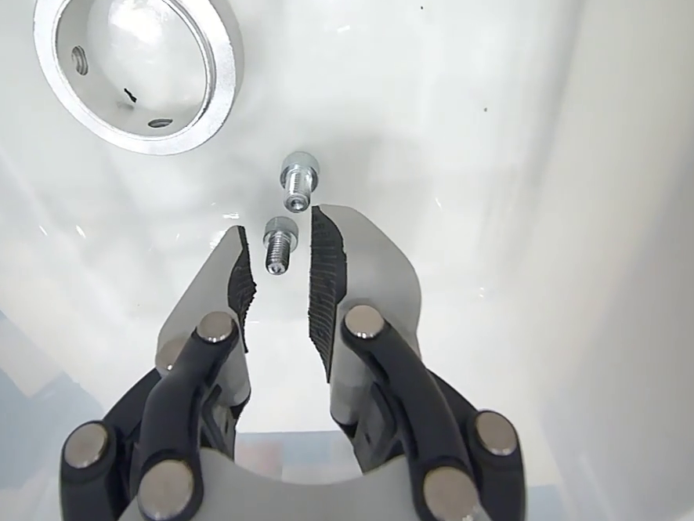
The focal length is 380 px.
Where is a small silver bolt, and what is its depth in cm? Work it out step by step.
Location: (298, 176)
Edge pixels: (296, 212), (301, 151)
Span in pixels = sqrt((301 - 296)^2 + (212 - 151)^2) = 61 px
Actual span ≈ 2.0 cm
Depth = focal length * actual span / span in pixels = 380 * 2.0 / 61 = 12.5 cm
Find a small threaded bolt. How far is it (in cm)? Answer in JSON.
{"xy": [281, 231], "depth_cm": 13.5}
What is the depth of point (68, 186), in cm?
13.1
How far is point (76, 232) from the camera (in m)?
0.145
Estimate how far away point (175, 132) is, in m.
0.104
